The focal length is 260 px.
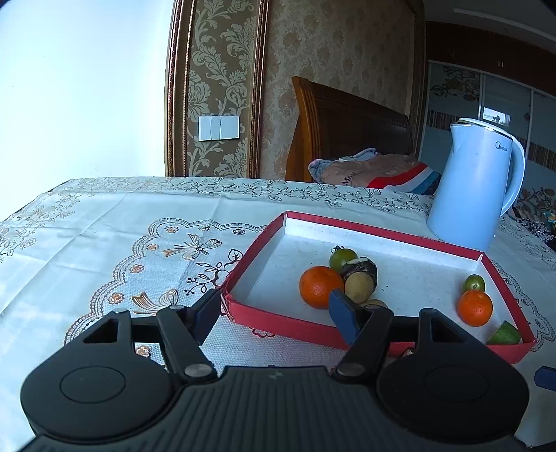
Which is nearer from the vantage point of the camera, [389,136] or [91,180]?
[91,180]

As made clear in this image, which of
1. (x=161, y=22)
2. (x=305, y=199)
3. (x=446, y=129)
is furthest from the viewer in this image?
(x=446, y=129)

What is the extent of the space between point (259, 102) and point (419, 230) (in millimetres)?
826

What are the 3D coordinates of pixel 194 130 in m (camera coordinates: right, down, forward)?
(-0.283, -0.350, 0.833)

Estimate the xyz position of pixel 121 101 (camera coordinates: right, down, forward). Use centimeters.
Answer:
(-49.0, -41.4, 64.9)

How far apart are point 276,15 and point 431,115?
304.2 centimetres

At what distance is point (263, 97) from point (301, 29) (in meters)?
0.469

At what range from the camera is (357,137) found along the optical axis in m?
1.499

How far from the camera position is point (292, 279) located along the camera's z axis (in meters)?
0.283

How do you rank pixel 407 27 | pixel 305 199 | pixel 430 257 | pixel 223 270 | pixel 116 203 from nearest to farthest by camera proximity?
pixel 223 270 → pixel 430 257 → pixel 116 203 → pixel 305 199 → pixel 407 27

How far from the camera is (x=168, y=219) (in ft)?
1.284

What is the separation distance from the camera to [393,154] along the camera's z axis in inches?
66.36

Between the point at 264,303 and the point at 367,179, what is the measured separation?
960 millimetres

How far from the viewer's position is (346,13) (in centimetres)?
118.3

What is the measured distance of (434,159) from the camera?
3.043m

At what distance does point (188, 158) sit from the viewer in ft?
2.817

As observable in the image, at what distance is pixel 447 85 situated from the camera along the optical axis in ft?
8.442

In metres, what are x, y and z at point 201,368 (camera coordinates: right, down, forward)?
(-0.020, 0.036, 0.061)

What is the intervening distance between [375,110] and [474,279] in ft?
5.916

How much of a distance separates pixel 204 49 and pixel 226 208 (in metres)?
0.669

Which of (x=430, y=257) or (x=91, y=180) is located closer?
(x=430, y=257)

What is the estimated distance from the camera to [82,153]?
645 millimetres

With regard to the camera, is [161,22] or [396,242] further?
[161,22]
